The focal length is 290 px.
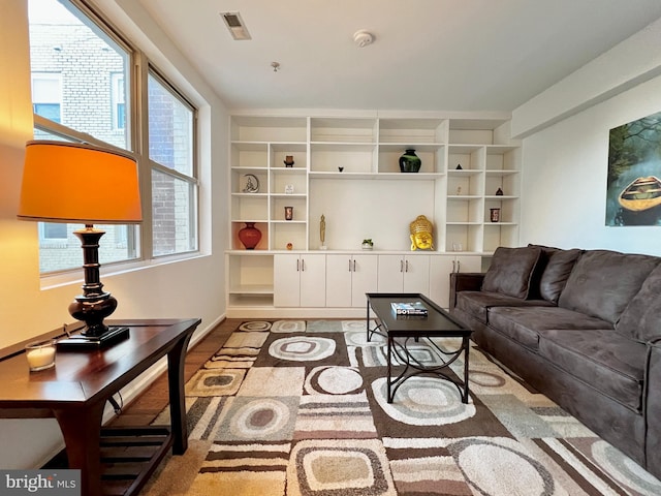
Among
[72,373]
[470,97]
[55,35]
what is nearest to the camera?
[72,373]

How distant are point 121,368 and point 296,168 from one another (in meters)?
3.02

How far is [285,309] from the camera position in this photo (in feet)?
12.0

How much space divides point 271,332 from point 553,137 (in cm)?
374

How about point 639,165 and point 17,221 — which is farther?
point 639,165

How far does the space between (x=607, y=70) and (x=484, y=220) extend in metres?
1.92

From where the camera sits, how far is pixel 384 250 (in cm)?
399

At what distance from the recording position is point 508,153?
13.0ft

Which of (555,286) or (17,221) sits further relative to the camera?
(555,286)

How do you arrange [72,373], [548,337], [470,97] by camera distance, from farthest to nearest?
[470,97], [548,337], [72,373]

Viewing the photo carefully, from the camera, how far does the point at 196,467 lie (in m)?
1.33

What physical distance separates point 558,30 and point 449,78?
2.85ft

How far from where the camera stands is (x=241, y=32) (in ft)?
7.11

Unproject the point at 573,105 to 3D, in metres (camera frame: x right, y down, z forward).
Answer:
(2.25, -1.32, 2.73)

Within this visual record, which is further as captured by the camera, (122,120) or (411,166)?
(411,166)

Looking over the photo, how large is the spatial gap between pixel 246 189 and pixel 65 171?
3.02 meters

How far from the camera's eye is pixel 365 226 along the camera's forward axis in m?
4.07

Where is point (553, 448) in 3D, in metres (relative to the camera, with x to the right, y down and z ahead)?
(1.10, 0.99, 1.45)

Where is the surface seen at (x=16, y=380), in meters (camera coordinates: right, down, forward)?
(-0.95, 0.40, 0.89)

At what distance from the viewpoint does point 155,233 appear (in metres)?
2.37

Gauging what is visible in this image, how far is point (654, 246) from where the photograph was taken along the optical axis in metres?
2.24

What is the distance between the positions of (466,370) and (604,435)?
26.4 inches

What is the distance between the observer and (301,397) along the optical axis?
1.89 meters
